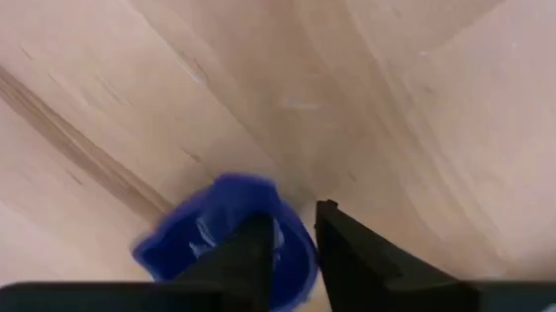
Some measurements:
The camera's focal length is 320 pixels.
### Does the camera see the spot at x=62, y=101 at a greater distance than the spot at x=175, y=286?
yep

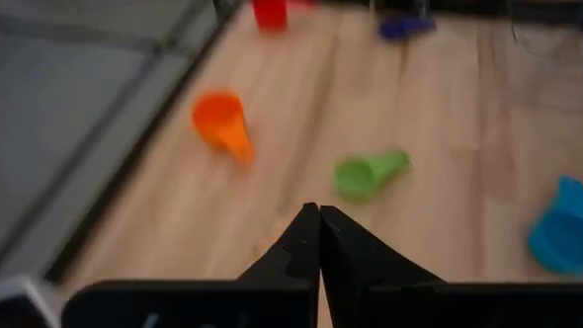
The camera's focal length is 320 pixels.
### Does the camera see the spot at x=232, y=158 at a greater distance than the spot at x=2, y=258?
nope

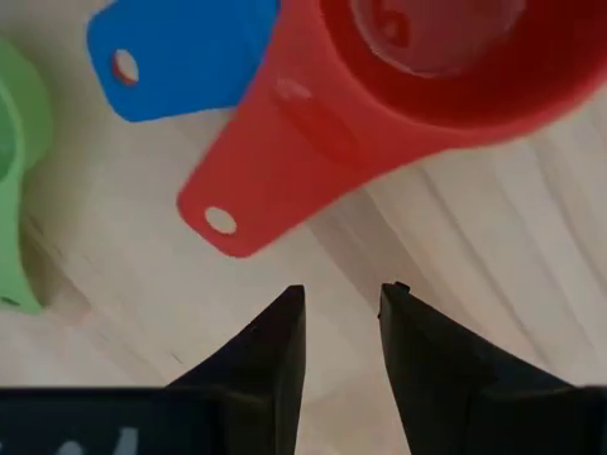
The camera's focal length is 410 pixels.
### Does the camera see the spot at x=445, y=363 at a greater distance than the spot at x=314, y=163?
nope

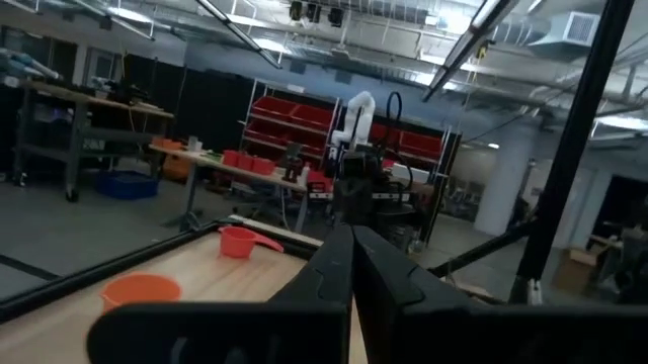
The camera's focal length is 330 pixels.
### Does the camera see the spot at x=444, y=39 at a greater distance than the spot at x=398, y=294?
yep

